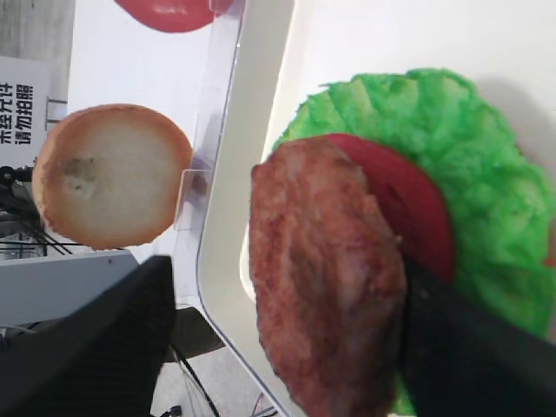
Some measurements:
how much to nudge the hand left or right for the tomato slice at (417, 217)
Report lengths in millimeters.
40 millimeters to the right
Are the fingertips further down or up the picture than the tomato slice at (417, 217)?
Down
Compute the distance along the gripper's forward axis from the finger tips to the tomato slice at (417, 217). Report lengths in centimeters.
About 0.6 centimeters
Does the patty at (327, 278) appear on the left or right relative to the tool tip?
Right
